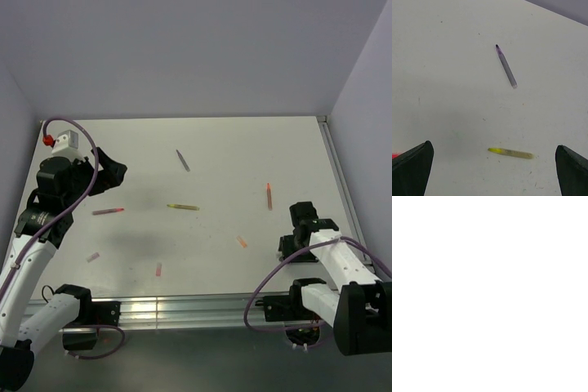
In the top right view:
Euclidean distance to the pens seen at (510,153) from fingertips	0.312 m
